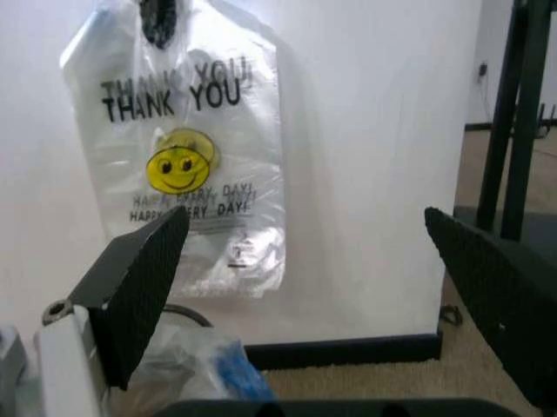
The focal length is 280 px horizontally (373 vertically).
Q1. What distance separates point (66, 103) from the camera? (Unit: cm)
A1. 48.0 cm

Q2. What distance separates point (70, 178) from the camera? (Unit: cm)
A2. 51.3 cm

Q3. What distance separates point (528, 296) from the camera? (Unit: cm)
A3. 7.4 cm

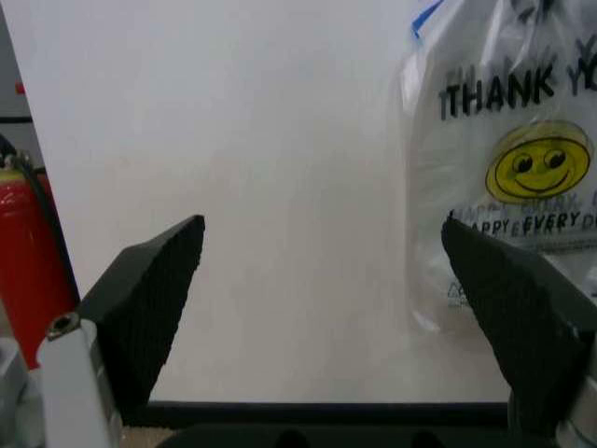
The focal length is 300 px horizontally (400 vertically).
Q4. What distance separates point (274, 398) from the camera? (Unit: cm)
A4. 58.9 cm

Q5. What distance separates point (554, 182) from the camera? (Unit: cm)
A5. 39.7 cm

Q6. What distance separates point (256, 361) from the camera? (Unit: cm)
A6. 57.7 cm

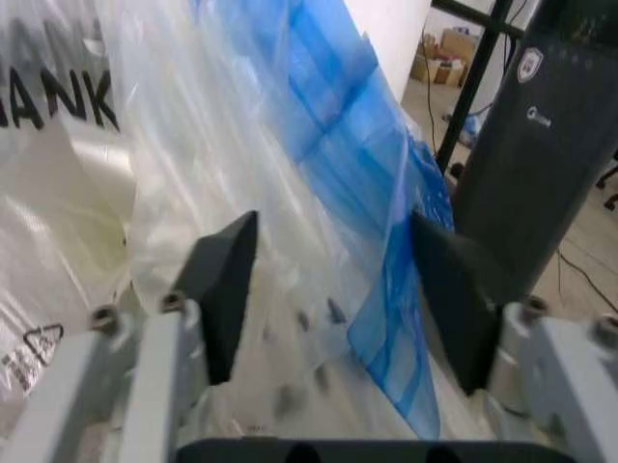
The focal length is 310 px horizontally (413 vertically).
Q7. What distance separates point (64, 33) from the camera? (Unit: cm)
A7. 20.8 cm

Q8. What distance separates point (20, 83) from the camera? (Unit: cm)
A8. 20.6 cm

Q9. What distance separates point (481, 184) from the camera? (Unit: cm)
A9. 64.7 cm

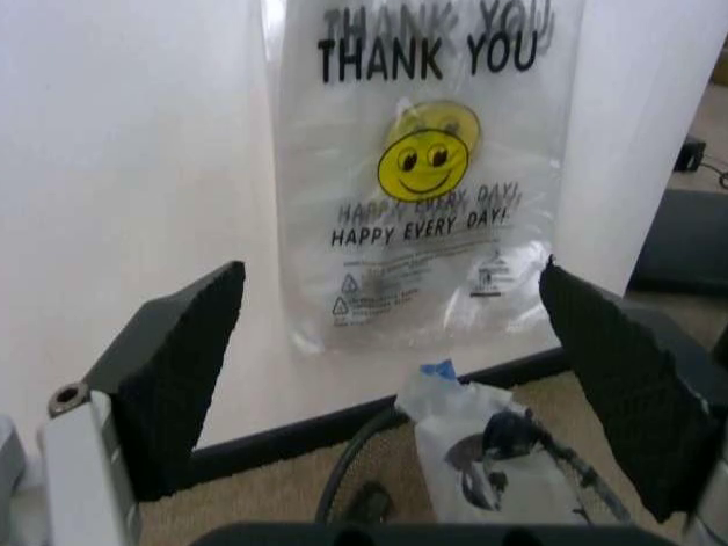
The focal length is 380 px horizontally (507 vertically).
Q10. What distance separates point (305, 234) from the camera? (Unit: cm)
A10. 40.7 cm

Q11. What distance separates point (108, 109) from the camera? (Unit: cm)
A11. 33.1 cm

Q12. What distance separates point (283, 55) from the camera? (Unit: cm)
A12. 32.4 cm

